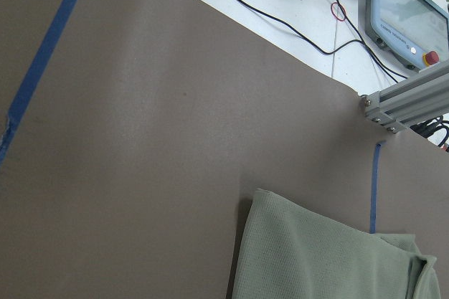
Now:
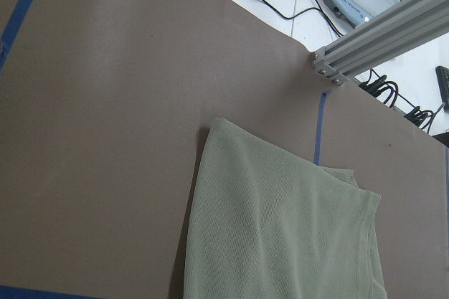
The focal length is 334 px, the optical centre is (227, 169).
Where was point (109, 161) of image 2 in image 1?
[133, 253]
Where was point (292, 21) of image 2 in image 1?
[333, 55]
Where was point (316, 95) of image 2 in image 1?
[369, 146]
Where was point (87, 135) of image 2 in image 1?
[107, 222]
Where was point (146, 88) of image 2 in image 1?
[178, 157]
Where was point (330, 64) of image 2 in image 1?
[386, 112]
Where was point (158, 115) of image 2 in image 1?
[192, 188]
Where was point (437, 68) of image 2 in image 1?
out of view
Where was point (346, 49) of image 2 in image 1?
[405, 98]
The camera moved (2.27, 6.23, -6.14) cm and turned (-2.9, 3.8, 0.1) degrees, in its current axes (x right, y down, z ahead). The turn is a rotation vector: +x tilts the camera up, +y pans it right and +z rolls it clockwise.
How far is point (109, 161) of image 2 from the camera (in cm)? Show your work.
Match in image 1: (133, 253)
Lens distortion: small
Without the rotation = (133, 253) rotated by (2.9, -3.8, -0.1) degrees = (110, 237)
Parallax in y = 237 − 161 = 76 px
Pixels from centre = 237 − 169 = 68 px
Depth = (focal length × move down − pixels from centre × move ahead) ÷ parallax = (334 × 6.23 − 68 × (-6.14)) ÷ 76 = (2080.82 − (-417.52)) ÷ 76 = 2498.34 ÷ 76 = 32.9 cm
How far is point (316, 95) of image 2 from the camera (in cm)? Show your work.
Match in image 1: (369, 146)
Lens distortion: small
Without the rotation = (369, 146) rotated by (2.9, -3.8, -0.1) degrees = (344, 130)
Parallax in y = 130 − 95 = 35 px
Pixels from centre = 130 − 169 = -39 px
Depth = (focal length × move down − pixels from centre × move ahead) ÷ parallax = (334 × 6.23 − (-39) × (-6.14)) ÷ 35 = (2080.82 − 239.46) ÷ 35 = 1841.36 ÷ 35 = 52.6 cm
